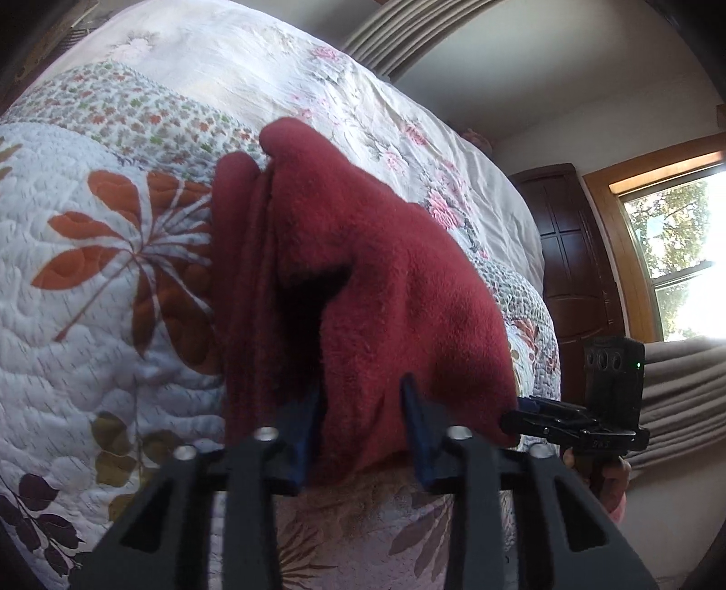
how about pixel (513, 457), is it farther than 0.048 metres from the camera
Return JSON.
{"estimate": true}
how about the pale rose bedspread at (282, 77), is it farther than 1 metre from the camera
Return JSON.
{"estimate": false}
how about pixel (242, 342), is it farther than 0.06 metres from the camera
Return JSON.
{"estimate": true}
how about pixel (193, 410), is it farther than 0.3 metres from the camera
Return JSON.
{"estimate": false}
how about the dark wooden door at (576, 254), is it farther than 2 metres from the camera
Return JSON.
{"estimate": false}
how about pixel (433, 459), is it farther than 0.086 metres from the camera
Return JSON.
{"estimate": false}
